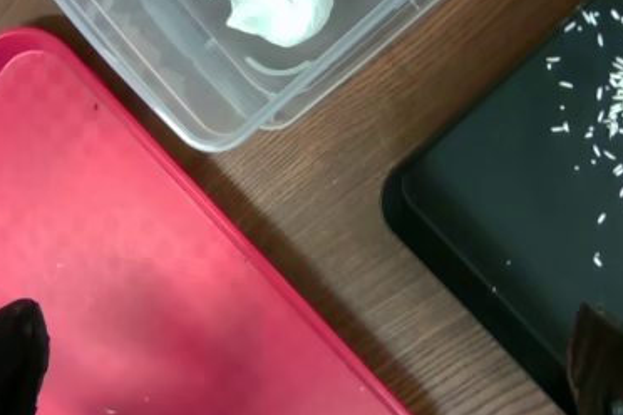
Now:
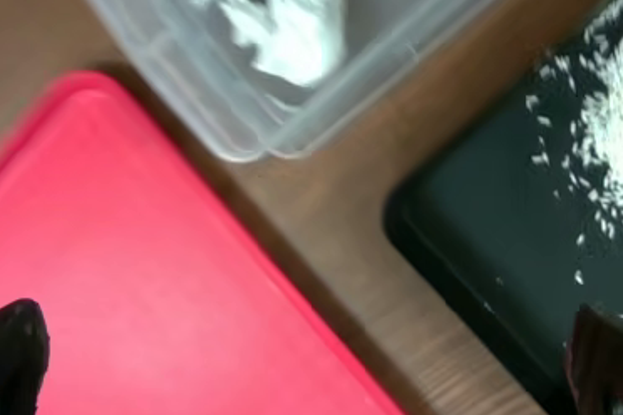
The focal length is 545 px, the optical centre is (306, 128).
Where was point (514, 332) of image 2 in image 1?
[524, 317]
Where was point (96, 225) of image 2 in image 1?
[50, 204]
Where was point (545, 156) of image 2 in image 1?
[566, 126]
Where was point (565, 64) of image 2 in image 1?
[593, 18]
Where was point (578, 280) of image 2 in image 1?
[596, 262]
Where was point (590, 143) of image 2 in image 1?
[618, 111]
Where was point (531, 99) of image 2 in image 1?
[553, 60]
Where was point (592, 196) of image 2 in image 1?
[617, 171]
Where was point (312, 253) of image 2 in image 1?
[299, 234]
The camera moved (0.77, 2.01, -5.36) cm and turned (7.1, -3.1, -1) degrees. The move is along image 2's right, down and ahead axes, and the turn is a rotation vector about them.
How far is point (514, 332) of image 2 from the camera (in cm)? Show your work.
Same point in image 1: (524, 317)
Lens distortion: small
Without the rotation = (524, 317) rotated by (-7.1, 3.1, 1) degrees = (568, 407)
Disparity in y = 407 − 332 = 75 px
Pixels from centre = 407 − 128 = 279 px
Depth = (focal length × move down − pixels from centre × move ahead) ÷ disparity = (545 × 2.01 − 279 × (-5.36)) ÷ 75 = (1095.45 − (-1495.44)) ÷ 75 = 2590.89 ÷ 75 = 34.5 cm
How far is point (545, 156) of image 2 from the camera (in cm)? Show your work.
Same point in image 1: (566, 126)
Lens distortion: small
Without the rotation = (566, 126) rotated by (-7.1, 3.1, 1) degrees = (605, 200)
Disparity in x = 605 − 545 = 60 px
Pixels from centre = 605 − 306 = 299 px
Depth = (focal length × move right − pixels from centre × move ahead) ÷ disparity = (545 × 0.77 − 299 × (-5.36)) ÷ 60 = (419.65 − (-1602.64)) ÷ 60 = 2022.29 ÷ 60 = 33.7 cm
